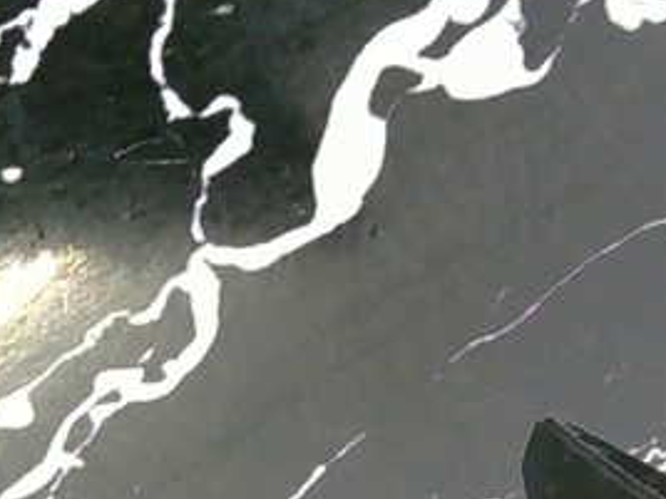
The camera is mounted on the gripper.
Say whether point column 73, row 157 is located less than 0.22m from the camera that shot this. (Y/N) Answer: Y
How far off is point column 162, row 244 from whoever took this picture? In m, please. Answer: 0.157m
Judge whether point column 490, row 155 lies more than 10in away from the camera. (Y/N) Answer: N
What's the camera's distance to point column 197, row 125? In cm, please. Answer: 15.0cm
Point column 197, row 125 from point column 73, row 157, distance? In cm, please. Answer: 2.0cm
